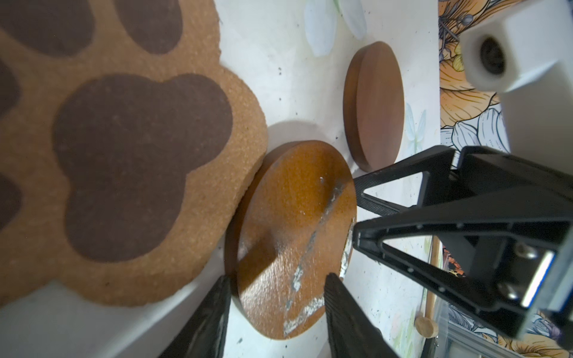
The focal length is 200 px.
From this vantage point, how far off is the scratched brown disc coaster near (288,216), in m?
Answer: 0.108
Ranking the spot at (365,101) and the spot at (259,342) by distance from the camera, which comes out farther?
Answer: spot at (365,101)
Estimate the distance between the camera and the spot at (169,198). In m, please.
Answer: 0.074
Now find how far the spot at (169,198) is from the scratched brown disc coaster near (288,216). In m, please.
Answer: 0.058
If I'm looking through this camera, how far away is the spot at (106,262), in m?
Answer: 0.063
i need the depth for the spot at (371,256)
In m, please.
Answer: 0.113
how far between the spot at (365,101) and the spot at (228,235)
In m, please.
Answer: 0.138
